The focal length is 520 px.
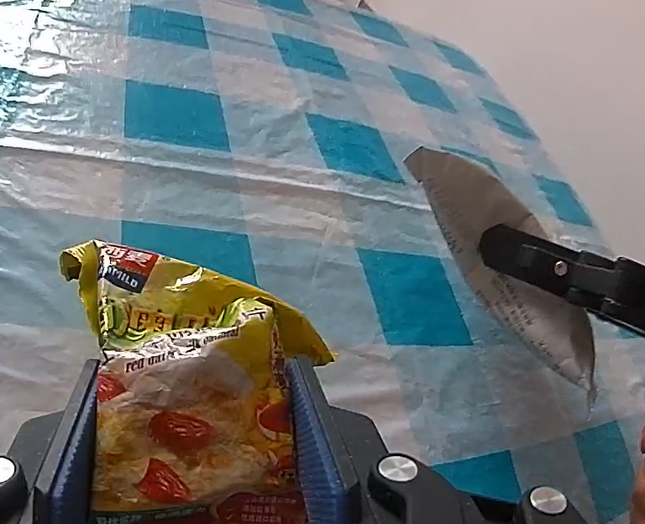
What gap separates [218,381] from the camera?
0.346 ft

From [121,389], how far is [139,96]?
21.2 cm

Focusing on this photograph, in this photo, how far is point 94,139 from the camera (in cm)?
22.6

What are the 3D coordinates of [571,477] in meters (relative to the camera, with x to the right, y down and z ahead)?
(0.136, 0.110, 0.231)

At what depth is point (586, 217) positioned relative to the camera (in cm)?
43.9

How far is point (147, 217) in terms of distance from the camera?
0.212 meters

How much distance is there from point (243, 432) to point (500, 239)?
145 millimetres

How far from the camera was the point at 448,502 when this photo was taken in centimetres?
7.7

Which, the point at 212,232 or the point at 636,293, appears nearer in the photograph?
the point at 636,293

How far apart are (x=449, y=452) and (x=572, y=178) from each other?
2.182 ft

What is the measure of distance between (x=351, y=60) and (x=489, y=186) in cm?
24.8

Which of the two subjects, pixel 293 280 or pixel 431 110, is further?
pixel 431 110

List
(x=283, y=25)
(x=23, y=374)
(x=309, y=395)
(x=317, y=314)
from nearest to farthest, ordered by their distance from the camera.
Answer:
(x=309, y=395), (x=23, y=374), (x=317, y=314), (x=283, y=25)

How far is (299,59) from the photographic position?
37.5 cm

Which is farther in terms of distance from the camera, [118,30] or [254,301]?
[118,30]

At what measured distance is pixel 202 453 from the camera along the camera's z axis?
10.0 centimetres

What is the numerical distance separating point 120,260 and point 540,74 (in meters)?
0.850

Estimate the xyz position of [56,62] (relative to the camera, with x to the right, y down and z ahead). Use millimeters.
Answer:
(-149, -117, 252)

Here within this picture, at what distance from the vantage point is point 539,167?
45.4cm

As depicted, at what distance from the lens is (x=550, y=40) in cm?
75.7

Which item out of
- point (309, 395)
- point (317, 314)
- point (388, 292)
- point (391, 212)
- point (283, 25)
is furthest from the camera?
point (283, 25)

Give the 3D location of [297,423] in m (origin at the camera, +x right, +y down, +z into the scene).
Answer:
(-0.004, 0.035, 0.107)
